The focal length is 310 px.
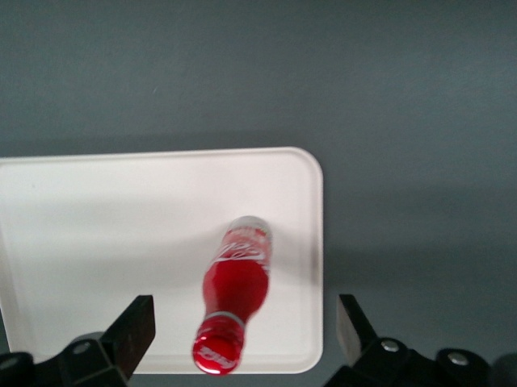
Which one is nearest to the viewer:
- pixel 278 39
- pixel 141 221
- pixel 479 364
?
pixel 479 364

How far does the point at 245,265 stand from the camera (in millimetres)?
218

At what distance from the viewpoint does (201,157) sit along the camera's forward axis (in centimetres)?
31.7

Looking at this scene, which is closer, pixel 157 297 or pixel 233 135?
pixel 233 135

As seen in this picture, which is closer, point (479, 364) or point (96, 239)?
point (479, 364)

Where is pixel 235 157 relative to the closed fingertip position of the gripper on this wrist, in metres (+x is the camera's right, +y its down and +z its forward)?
(-0.017, -0.091, 0.162)

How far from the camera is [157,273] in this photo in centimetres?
34.2

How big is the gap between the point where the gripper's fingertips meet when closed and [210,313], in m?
0.026

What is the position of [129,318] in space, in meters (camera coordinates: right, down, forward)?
(-0.051, 0.048, 0.119)

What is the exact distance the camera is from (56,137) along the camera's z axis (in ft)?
1.040

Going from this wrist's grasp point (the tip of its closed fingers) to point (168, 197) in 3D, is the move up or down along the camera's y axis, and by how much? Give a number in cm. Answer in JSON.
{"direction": "up", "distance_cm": 5.0}

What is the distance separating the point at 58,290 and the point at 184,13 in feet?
1.069

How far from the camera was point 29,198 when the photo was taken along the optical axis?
0.329 m

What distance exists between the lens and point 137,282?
0.345m

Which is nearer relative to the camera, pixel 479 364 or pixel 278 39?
pixel 479 364

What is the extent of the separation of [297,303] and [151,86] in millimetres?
275

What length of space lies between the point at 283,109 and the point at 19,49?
0.864 feet

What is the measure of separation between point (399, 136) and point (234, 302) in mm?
237

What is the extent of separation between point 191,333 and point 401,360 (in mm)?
314

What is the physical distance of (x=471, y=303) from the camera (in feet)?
1.119

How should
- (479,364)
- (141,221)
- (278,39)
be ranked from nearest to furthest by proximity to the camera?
1. (479,364)
2. (278,39)
3. (141,221)

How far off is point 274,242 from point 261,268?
11.1 centimetres

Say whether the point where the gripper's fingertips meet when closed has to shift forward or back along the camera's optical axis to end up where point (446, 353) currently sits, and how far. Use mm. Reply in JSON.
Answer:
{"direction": "back", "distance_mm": 65}

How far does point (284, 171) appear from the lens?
0.319 m

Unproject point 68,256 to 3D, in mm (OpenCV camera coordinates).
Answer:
(-214, 69, 340)

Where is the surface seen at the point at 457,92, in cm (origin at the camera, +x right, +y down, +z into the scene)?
(19.2, -9.9, 30.3)

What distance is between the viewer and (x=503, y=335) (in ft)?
1.132
